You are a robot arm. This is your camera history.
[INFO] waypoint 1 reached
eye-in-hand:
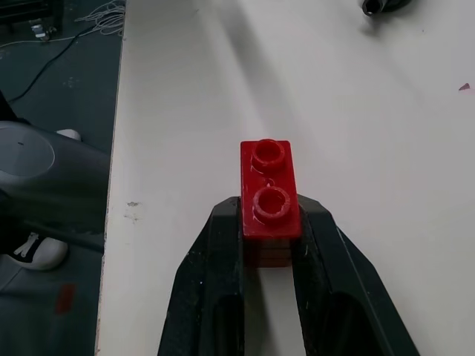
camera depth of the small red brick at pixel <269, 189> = 77 millimetres.
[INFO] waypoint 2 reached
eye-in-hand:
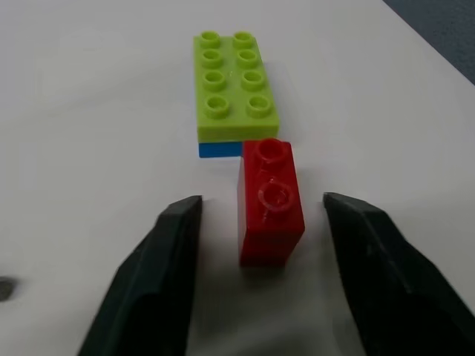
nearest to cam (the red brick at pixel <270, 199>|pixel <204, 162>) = The red brick at pixel <270, 199>.
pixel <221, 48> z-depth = 137 millimetres.
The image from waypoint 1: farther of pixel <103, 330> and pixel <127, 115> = Pixel <127, 115>.
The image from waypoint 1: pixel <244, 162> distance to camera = 88 millimetres.
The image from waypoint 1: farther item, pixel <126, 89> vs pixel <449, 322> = Pixel <126, 89>.
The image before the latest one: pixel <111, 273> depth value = 101 millimetres.
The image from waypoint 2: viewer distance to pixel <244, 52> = 131 millimetres.
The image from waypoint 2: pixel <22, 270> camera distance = 93 millimetres.
